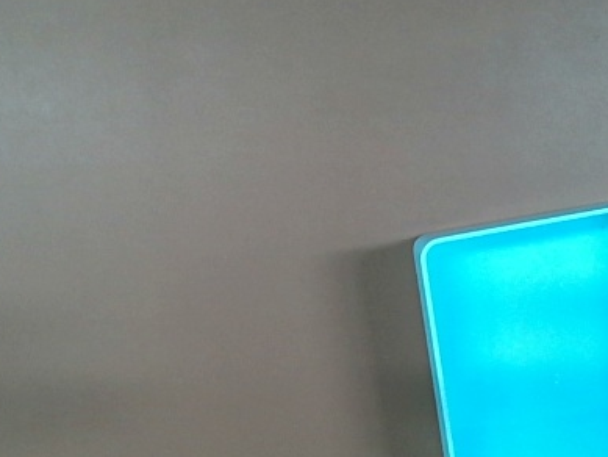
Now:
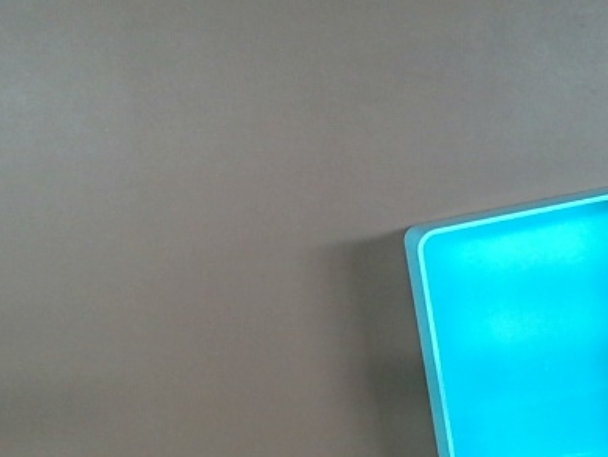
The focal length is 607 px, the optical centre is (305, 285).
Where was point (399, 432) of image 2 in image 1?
[406, 441]
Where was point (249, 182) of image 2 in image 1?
[261, 189]
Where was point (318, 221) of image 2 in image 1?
[328, 228]
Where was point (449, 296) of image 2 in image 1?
[458, 306]
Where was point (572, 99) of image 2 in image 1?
[586, 111]
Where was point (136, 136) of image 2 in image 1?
[154, 143]
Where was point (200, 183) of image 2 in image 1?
[214, 190]
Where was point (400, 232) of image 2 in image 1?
[410, 241]
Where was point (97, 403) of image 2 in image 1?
[111, 400]
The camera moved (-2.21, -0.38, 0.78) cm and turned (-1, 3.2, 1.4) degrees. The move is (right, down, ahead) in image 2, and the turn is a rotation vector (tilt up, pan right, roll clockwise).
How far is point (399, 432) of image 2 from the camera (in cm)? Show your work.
Same point in image 1: (406, 441)
Lens distortion: small
With the camera's turn undone = (406, 441) rotated by (1, -3.2, -1.4) degrees = (375, 427)
Shift in x = 375 − 399 = -24 px
Pixels from centre = 375 − 305 = 70 px
Depth = (focal length × move right − pixels from centre × move ahead) ÷ shift = (607 × (-2.21) − 70 × 0.78) ÷ (-24) = (-1341.47 − 54.6) ÷ (-24) = -1396.07 ÷ (-24) = 58.2 cm
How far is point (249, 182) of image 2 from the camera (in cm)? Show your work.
Same point in image 1: (261, 189)
Lens distortion: small
With the camera's turn undone = (261, 189) rotated by (1, -3.2, -1.4) degrees = (224, 179)
Shift in x = 224 − 249 = -25 px
Pixels from centre = 224 − 305 = -81 px
Depth = (focal length × move right − pixels from centre × move ahead) ÷ shift = (607 × (-2.21) − (-81) × 0.78) ÷ (-25) = (-1341.47 − (-63.18)) ÷ (-25) = -1278.29 ÷ (-25) = 51.1 cm
